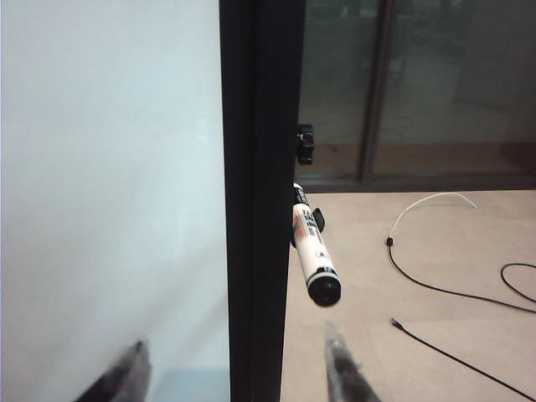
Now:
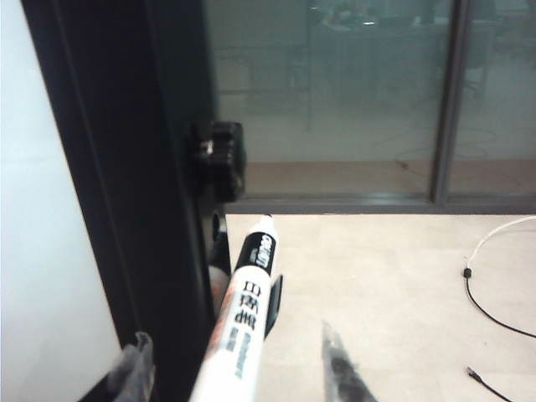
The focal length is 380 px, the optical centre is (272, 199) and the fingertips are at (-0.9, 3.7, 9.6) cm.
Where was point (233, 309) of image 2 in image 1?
[304, 221]
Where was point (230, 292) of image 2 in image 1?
[296, 215]
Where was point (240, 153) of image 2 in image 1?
[311, 140]
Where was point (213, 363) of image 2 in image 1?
[308, 240]
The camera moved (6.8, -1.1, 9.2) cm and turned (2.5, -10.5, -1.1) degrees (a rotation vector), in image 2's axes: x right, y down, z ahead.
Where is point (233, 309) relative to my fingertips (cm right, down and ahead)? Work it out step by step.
Same point in image 1: (304, 221)
Lens distortion: small
Without the rotation = (304, 221) rotated by (-2.5, 10.5, 1.1) degrees = (376, 240)
Shift in x = 376 - 233 = 143 px
Pixels from centre = 376 - 272 = 104 px
Depth = (focal length * move right - pixels from centre * move ahead) / shift = (380 * 6.8 - 104 * 9.2) / 143 = (2584 - 956.8) / 143 = 1627.2 / 143 = 11.4 cm
Right of the camera = (x - centre x) * depth / focal length = (233 - 272) * 11.4 / 380 = -1.2 cm
Down from the camera = (y - centre y) * depth / focal length = (309 - 199) * 11.4 / 380 = 3.3 cm
From the fingertips = (right, down, depth) - fingertips = (-1.2, 3.3, 11.4) - (-0.9, 3.7, 9.6) = (-0.3, -0.4, 1.8) cm
Would closing now pinch that exact spot? no
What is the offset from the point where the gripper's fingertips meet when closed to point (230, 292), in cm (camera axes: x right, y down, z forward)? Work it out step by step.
Same point in image 1: (296, 215)
Lens distortion: small
Without the rotation = (296, 215) rotated by (-2.5, 10.5, 1.1) degrees = (367, 234)
Shift in x = 367 - 230 = 137 px
Pixels from centre = 367 - 272 = 95 px
Depth = (focal length * move right - pixels from centre * move ahead) / shift = (380 * 6.8 - 95 * 9.2) / 137 = (2584 - 874) / 137 = 1710 / 137 = 12.5 cm
Right of the camera = (x - centre x) * depth / focal length = (230 - 272) * 12.5 / 380 = -1.4 cm
Down from the camera = (y - centre y) * depth / focal length = (292 - 199) * 12.5 / 380 = 3.1 cm
From the fingertips = (right, down, depth) - fingertips = (-1.4, 3.1, 12.5) - (-0.9, 3.7, 9.6) = (-0.5, -0.6, 2.9) cm
Would closing now pinch that exact spot? no
